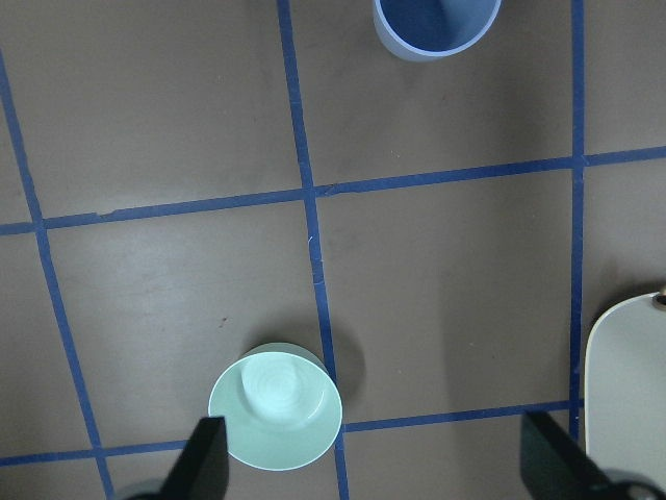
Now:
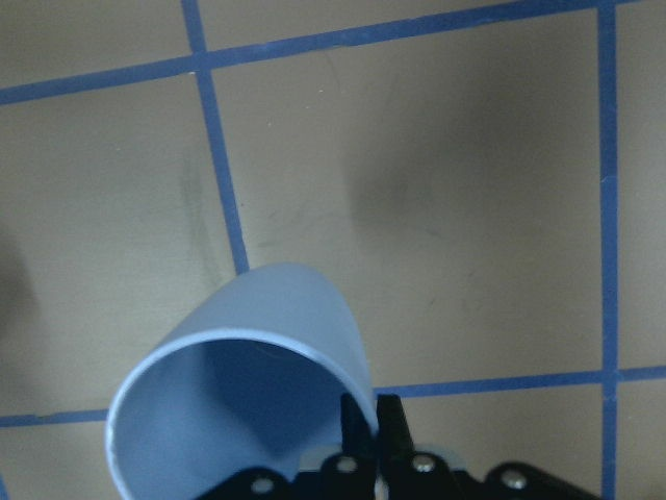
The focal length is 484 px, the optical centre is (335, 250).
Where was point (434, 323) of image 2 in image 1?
[444, 116]
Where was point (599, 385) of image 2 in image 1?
[570, 171]
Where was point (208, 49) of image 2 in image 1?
out of view
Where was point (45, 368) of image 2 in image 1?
[109, 164]
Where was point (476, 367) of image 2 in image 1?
[476, 155]
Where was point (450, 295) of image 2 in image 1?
[457, 91]
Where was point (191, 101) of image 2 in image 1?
out of view
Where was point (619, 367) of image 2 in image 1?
[585, 153]
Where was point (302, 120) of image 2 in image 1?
out of view
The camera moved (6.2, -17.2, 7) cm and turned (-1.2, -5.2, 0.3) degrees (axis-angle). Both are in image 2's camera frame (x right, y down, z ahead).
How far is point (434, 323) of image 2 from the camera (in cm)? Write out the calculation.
In image 1: (444, 116)
Lens distortion: small
Corrected for the turn = (444, 116) rotated by (1.2, 5.2, -0.3) degrees = (491, 101)
Disparity in y = 101 - 323 = -222 px
Pixels from centre = 101 - 250 = -149 px
Depth = (focal length * move down - pixels from centre * move ahead) / disparity = (484 * (-17.2) - (-149) * 7) / (-222) = (-8324.8 - (-1043)) / (-222) = -7281.8 / (-222) = 32.8 cm
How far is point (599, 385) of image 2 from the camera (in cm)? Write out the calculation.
In image 1: (570, 171)
Lens distortion: small
Corrected for the turn = (570, 171) rotated by (1.2, 5.2, -0.3) degrees = (628, 155)
Disparity in y = 155 - 385 = -230 px
Pixels from centre = 155 - 250 = -95 px
Depth = (focal length * move down - pixels from centre * move ahead) / disparity = (484 * (-17.2) - (-95) * 7) / (-230) = (-8324.8 - (-665)) / (-230) = -7659.8 / (-230) = 33.3 cm
